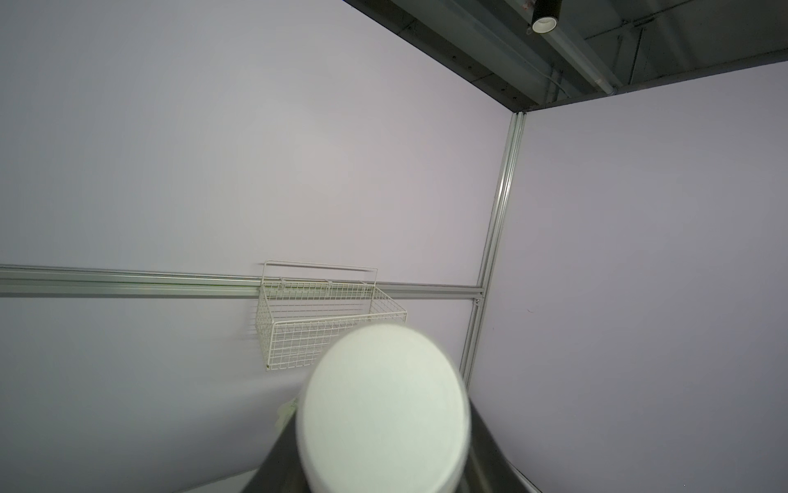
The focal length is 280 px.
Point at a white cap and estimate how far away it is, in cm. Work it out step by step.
Position in the image: (384, 410)
Edge pixels: (297, 407), (470, 407)
Span in pixels = 470 - 297 = 173 px
Physical span ≈ 4.2 cm
Distance = focal length · physical span / span in pixels = 280 · 4.2 / 173 = 6.8 cm
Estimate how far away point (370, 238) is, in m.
0.687
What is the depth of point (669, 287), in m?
0.585
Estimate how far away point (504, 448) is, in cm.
84.3
